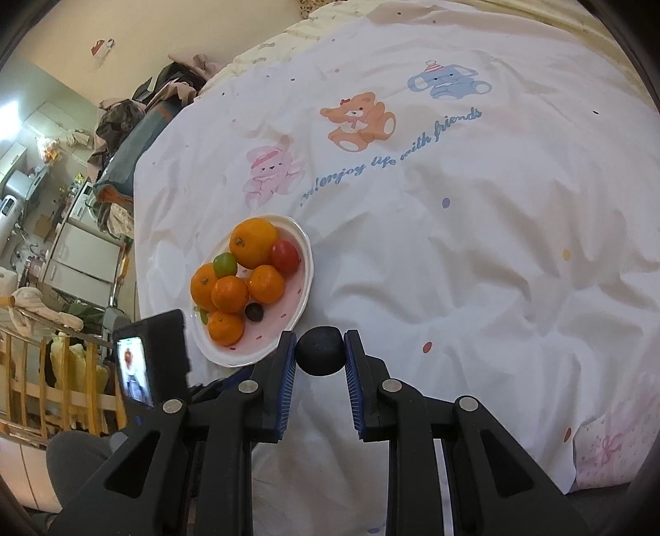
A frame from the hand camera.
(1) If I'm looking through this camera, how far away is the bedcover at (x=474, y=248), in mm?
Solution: 189 mm
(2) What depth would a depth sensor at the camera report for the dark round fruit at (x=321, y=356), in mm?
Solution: 110 mm
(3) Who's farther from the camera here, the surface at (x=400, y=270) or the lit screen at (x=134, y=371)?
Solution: The surface at (x=400, y=270)
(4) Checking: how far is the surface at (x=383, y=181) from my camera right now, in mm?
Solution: 264 mm
